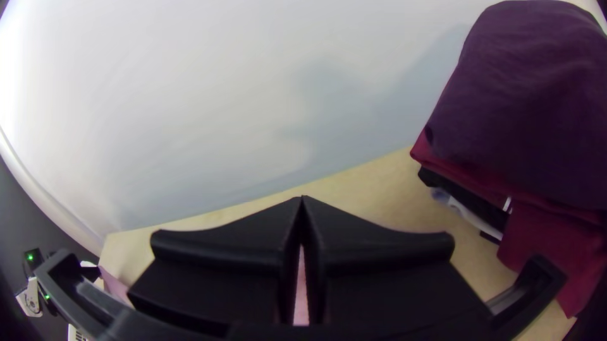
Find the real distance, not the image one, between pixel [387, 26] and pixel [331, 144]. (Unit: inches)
7.2 inches

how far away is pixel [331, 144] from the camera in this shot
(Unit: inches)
12.6 inches

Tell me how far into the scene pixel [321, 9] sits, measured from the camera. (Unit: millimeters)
207 millimeters

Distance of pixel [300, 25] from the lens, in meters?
0.218 meters

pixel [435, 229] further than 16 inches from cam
nope

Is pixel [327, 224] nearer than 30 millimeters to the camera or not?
nope

